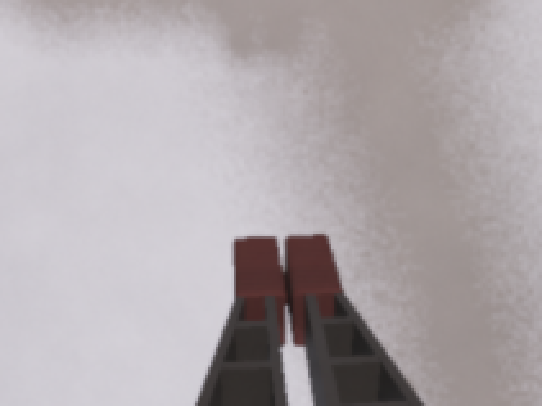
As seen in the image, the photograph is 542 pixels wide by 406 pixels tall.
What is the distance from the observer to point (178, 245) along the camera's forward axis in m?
0.266

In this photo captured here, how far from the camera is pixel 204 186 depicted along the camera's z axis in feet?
0.861

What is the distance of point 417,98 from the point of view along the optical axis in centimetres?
25.8

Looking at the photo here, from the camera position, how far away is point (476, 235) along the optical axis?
26.6 centimetres
